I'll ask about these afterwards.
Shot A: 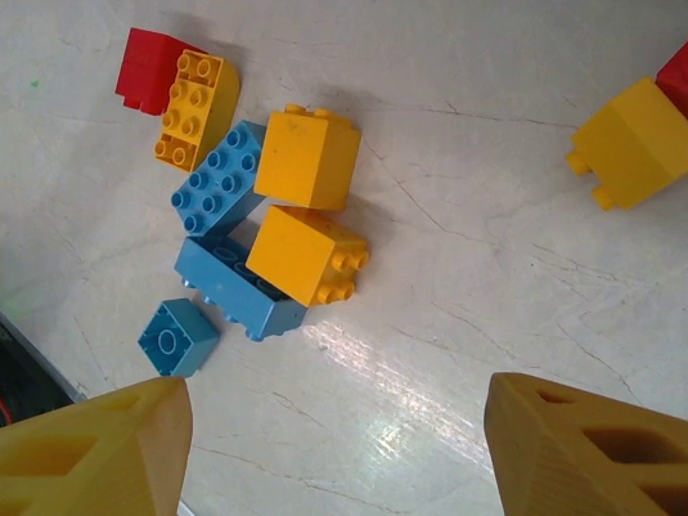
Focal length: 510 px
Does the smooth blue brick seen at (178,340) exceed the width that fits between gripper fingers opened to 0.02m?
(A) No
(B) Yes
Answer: B
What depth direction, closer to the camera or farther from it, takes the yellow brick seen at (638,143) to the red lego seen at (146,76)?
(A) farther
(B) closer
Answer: A
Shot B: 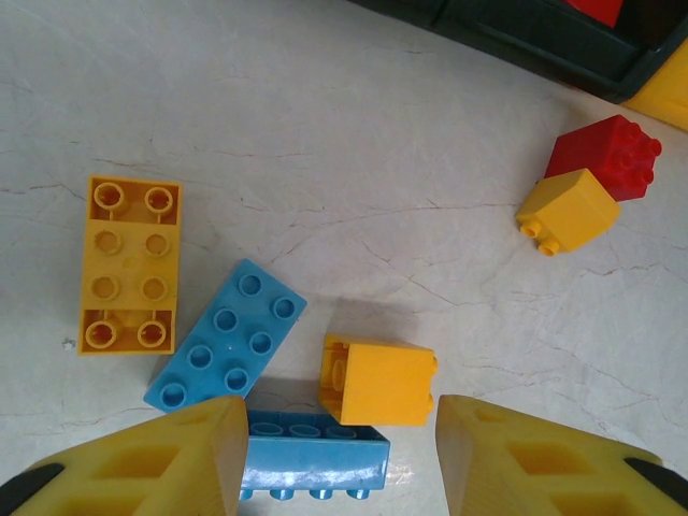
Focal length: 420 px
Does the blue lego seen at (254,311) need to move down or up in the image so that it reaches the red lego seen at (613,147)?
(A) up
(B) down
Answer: A
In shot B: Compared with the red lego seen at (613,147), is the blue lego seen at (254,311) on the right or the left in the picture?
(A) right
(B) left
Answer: B
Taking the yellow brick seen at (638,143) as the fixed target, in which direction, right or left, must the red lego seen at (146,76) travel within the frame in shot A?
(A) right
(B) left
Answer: A
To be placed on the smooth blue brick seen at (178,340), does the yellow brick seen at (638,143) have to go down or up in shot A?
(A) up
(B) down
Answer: B
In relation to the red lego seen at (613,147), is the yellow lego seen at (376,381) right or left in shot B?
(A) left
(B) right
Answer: A
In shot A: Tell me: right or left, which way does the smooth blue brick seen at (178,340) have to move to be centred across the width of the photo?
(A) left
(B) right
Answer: B
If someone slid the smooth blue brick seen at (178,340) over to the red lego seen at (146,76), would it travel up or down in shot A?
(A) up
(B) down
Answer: A
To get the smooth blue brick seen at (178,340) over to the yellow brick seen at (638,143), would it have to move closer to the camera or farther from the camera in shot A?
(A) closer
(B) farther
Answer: A
